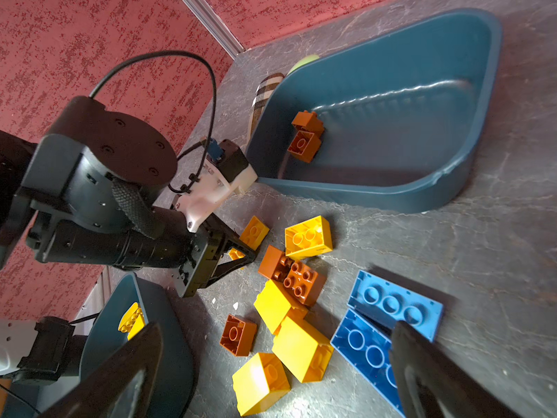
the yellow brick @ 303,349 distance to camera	19.6 cm.
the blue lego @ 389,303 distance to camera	19.0 cm.
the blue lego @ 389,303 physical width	3.2 cm.
